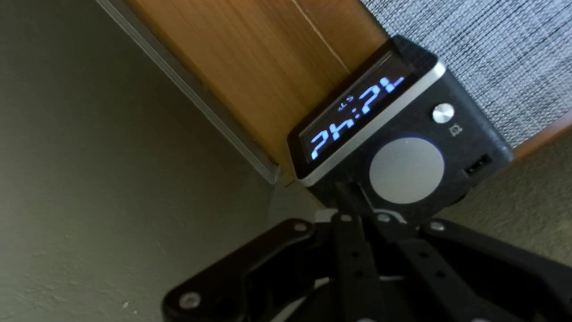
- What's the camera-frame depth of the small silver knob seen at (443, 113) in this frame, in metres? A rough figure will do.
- around 0.17 m
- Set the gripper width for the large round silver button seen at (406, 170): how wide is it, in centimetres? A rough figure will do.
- around 4 cm
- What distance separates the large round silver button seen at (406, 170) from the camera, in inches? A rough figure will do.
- around 7 in
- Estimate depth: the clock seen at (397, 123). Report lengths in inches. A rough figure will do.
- around 7 in
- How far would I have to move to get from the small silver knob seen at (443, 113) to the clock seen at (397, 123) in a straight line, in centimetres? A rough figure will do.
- around 2 cm
